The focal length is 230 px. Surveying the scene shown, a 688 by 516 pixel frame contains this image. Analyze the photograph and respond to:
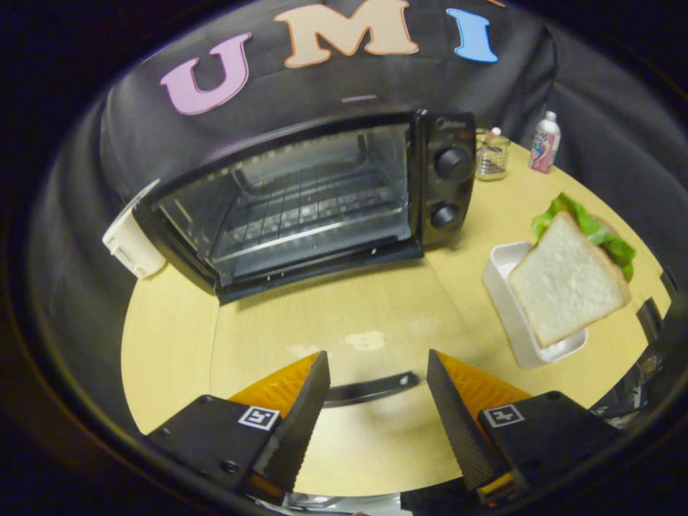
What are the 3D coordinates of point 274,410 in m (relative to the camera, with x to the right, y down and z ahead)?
(-0.032, 0.071, 0.075)

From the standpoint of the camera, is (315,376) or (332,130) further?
(332,130)

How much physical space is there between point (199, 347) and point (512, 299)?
15.33 inches

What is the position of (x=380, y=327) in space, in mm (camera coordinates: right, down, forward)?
(37, 84, 235)

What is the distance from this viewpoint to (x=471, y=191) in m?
0.225

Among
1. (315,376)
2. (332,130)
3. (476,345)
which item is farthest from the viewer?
(476,345)

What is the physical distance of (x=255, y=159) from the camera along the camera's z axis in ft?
0.530

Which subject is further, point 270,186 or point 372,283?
point 270,186

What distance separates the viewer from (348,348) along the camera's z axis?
0.226 metres

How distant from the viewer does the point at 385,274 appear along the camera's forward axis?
28.8 centimetres

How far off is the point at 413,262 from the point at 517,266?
13.3cm

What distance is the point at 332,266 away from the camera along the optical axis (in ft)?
0.909

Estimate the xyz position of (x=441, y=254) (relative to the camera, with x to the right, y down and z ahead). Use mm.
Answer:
(126, -6, 288)

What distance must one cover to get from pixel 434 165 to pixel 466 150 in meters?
0.038

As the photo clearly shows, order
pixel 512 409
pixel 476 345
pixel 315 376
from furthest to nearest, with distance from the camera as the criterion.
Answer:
1. pixel 476 345
2. pixel 315 376
3. pixel 512 409

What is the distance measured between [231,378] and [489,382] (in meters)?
0.270

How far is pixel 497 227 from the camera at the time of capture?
298mm

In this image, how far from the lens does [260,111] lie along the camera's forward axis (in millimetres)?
497

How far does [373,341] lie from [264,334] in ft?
0.435

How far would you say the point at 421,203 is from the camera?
0.737ft

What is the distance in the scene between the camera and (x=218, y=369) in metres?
0.235

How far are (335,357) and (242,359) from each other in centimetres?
11.9

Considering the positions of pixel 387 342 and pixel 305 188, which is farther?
pixel 305 188
